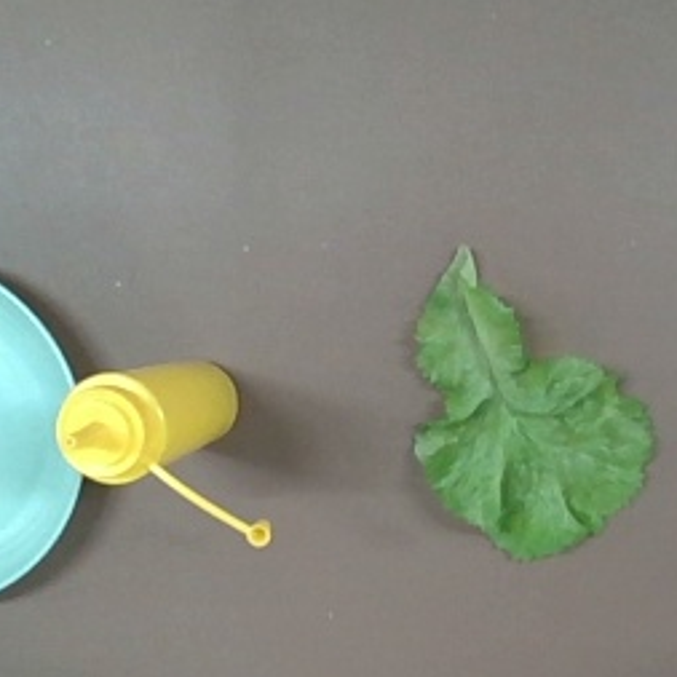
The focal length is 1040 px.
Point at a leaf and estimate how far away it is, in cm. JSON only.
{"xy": [536, 453], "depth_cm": 56.7}
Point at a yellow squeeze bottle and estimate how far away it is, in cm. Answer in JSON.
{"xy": [124, 424], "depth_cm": 42.8}
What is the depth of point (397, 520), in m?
0.585
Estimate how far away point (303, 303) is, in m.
0.567
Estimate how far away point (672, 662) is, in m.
0.590
